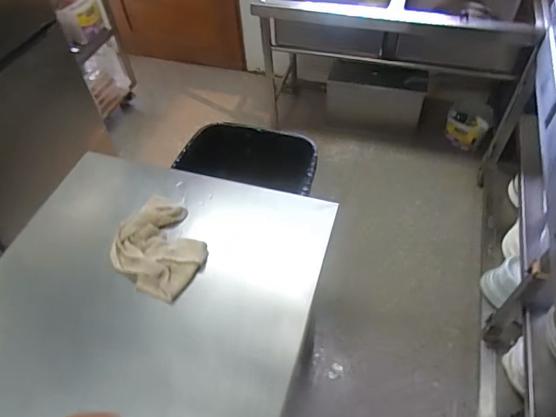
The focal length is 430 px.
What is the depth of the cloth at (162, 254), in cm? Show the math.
Opposite edges: (184, 207), (122, 274)
Physical span ≈ 20.3 cm
Span in pixels = √((184 − 122)² + (274 − 207)²) = 91 px
Distance = focal length × physical span ÷ span in pixels = 430 × 20.3 ÷ 91 = 95.9 cm
